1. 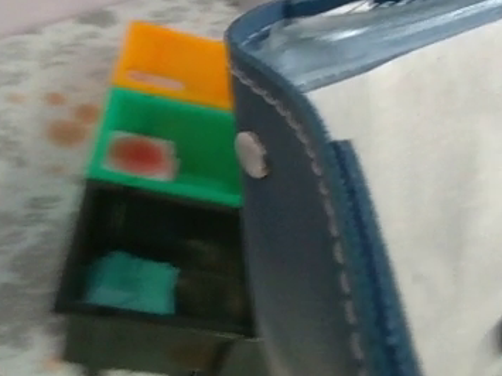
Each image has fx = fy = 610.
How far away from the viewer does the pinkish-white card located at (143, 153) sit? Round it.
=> The pinkish-white card located at (143, 153) has a depth from the camera of 55 centimetres.
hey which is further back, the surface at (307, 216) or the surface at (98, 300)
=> In terms of distance to the camera, between the surface at (307, 216) and the surface at (98, 300) the larger belongs to the surface at (98, 300).
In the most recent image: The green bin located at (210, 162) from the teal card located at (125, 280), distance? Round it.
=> The distance from the green bin located at (210, 162) to the teal card located at (125, 280) is 16 centimetres.
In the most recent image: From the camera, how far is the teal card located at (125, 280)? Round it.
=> The camera is separated from the teal card located at (125, 280) by 48 centimetres.
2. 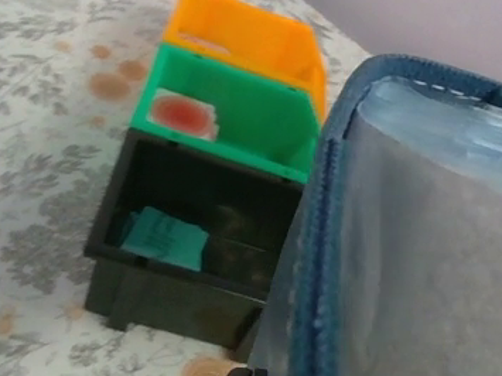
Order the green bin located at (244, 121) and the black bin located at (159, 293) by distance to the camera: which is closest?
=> Out of the green bin located at (244, 121) and the black bin located at (159, 293), closest to the camera is the black bin.
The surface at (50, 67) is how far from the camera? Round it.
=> From the viewpoint of this photo, the surface at (50, 67) is 58 centimetres away.
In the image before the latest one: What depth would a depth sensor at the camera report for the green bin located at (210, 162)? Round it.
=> The image puts the green bin located at (210, 162) at a depth of 60 centimetres.
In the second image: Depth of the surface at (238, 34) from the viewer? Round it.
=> The z-distance from the camera to the surface at (238, 34) is 65 centimetres.
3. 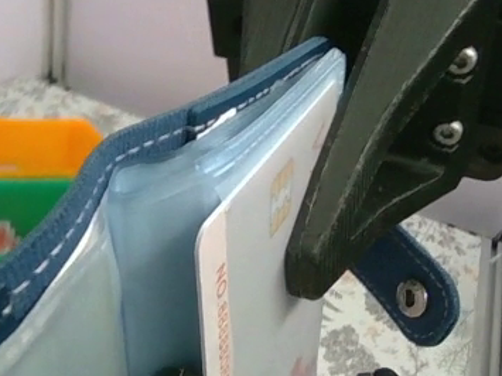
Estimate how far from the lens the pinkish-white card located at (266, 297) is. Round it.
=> The pinkish-white card located at (266, 297) is at a depth of 11 centimetres.
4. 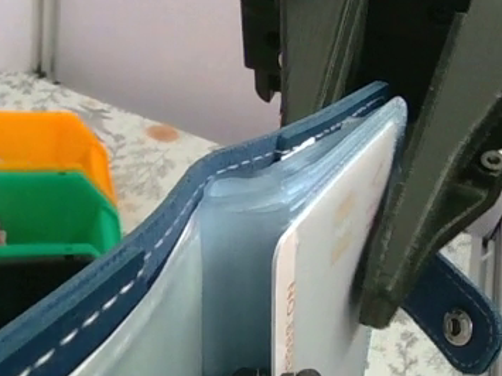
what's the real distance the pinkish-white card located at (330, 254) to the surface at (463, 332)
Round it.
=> The pinkish-white card located at (330, 254) and the surface at (463, 332) are 7 centimetres apart.
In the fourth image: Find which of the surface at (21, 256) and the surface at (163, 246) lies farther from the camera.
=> Checking the surface at (21, 256) against the surface at (163, 246), the farther from the camera turns out to be the surface at (21, 256).
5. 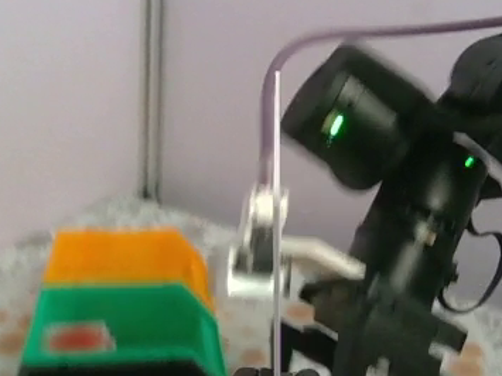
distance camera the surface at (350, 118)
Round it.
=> The distance between the lens and the surface at (350, 118) is 32 centimetres.
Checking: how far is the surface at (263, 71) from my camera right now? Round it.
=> The depth at the surface at (263, 71) is 91 centimetres.
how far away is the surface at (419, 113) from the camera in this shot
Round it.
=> The distance between the lens and the surface at (419, 113) is 33 centimetres.
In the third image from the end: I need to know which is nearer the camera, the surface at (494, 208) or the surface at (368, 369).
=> When the surface at (494, 208) and the surface at (368, 369) are compared by distance to the camera, the closer is the surface at (368, 369).
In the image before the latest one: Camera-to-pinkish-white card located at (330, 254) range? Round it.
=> In camera coordinates, the pinkish-white card located at (330, 254) has a depth of 11 centimetres.
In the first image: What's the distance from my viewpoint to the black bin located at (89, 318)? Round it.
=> The black bin located at (89, 318) lies at roughly 38 centimetres from the camera.
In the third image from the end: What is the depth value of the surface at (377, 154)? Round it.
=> The range from the camera to the surface at (377, 154) is 12 centimetres.
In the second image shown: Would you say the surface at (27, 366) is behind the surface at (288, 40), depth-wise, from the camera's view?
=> no
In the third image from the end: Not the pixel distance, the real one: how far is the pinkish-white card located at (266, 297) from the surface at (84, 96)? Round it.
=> As the crow flies, the pinkish-white card located at (266, 297) to the surface at (84, 96) is 85 centimetres.
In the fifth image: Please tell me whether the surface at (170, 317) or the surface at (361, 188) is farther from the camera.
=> Ranking the surface at (170, 317) and the surface at (361, 188) by depth, the farther comes out as the surface at (170, 317).
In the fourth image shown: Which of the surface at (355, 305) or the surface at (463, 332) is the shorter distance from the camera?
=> Of the surface at (355, 305) and the surface at (463, 332), the one in front from the camera's view is the surface at (355, 305).
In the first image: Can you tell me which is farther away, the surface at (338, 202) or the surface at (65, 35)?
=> Seen from the camera, of the surface at (338, 202) and the surface at (65, 35) the further one is the surface at (65, 35).
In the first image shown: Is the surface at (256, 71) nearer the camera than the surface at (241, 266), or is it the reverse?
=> Between the surface at (256, 71) and the surface at (241, 266), the lens is nearest to the surface at (256, 71).
